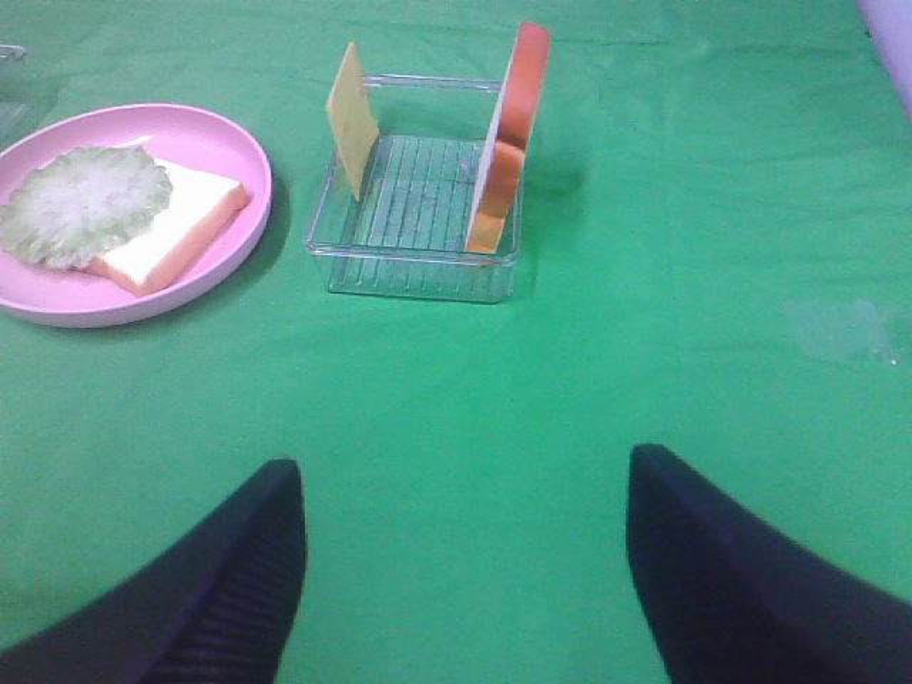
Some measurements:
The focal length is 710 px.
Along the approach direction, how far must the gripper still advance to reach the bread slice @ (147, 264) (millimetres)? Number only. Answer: 335
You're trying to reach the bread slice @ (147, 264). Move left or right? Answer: left
